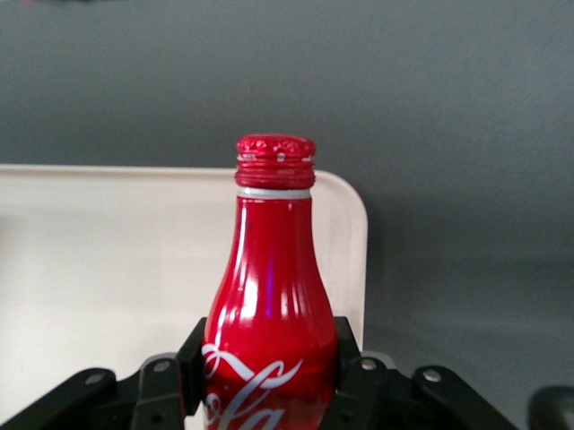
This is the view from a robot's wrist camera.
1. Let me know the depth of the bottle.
The bottle sits about 4.2 inches away.
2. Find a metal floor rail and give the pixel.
This image doesn't seem to have a metal floor rail in it.
